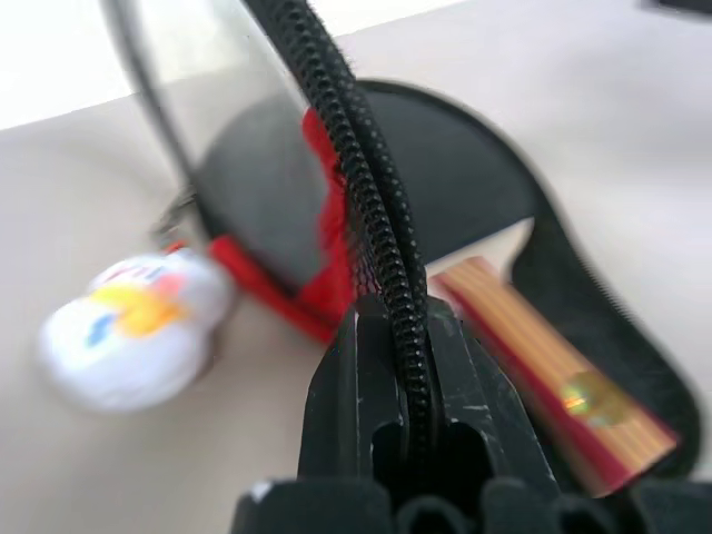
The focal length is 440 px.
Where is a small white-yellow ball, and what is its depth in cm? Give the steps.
Location: (128, 329)
Opposite edges: (70, 393), (219, 265)
Apparent span = √((219 - 70)² + (393 - 265)²) = 196 px
True span ≈ 7.5 cm
Depth = focal length × true span / apparent span = 440 × 7.5 / 196 = 16.8 cm
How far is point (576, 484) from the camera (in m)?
0.146
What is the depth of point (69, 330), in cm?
15.6
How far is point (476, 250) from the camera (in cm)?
21.6
